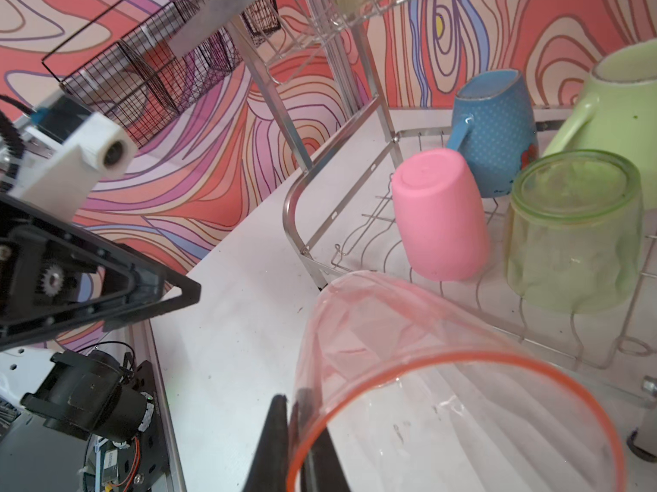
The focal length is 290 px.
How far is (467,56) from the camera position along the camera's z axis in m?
0.56

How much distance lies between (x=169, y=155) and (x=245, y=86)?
22.7 centimetres

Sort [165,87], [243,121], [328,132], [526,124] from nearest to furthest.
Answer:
[526,124] < [165,87] < [243,121] < [328,132]

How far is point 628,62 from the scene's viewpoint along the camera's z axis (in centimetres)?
24.5

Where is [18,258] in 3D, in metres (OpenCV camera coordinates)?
(-0.140, 0.005, 0.112)

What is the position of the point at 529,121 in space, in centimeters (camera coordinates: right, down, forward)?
(19.2, -11.3, 30.9)

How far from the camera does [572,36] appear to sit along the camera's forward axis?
452 mm

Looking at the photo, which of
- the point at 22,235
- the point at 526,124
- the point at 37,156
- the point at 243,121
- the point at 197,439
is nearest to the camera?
the point at 22,235

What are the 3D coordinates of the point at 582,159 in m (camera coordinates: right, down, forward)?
(0.168, -0.055, 0.220)

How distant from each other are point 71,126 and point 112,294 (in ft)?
0.39

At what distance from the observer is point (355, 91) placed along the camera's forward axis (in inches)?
31.44

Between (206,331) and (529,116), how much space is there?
50.7cm

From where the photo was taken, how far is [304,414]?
80 mm

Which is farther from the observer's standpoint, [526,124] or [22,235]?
[526,124]

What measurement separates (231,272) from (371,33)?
58.3 cm

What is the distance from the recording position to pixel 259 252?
561 millimetres

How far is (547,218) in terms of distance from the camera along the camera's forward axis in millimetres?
208

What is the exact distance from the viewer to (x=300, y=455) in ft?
0.23

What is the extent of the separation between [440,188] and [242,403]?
331mm

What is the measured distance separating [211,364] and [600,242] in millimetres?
450

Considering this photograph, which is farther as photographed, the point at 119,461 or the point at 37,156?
the point at 119,461

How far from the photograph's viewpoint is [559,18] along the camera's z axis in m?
0.45
